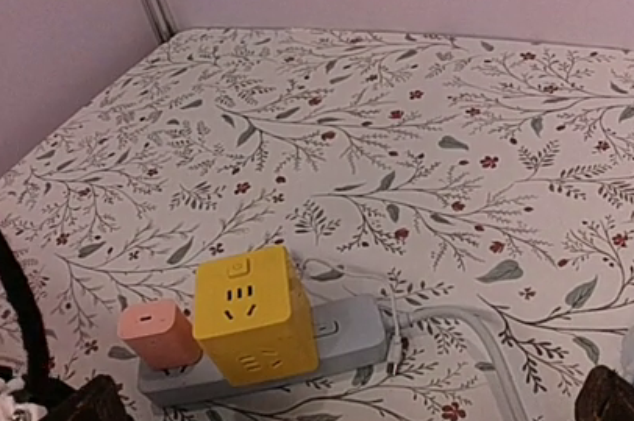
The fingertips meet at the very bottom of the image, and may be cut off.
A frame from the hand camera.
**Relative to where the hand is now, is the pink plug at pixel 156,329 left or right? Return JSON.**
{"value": "left"}

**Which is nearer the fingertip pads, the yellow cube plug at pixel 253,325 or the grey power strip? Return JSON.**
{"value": "yellow cube plug"}

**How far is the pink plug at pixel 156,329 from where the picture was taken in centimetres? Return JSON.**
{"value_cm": 30.3}

